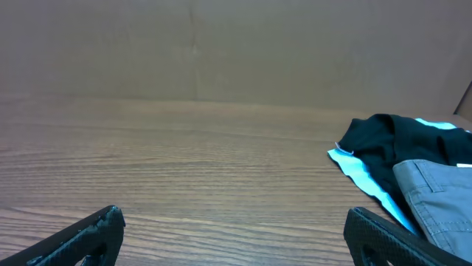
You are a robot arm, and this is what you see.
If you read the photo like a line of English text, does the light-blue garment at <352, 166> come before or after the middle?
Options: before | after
after
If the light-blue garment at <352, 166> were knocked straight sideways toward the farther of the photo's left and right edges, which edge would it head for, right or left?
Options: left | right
left
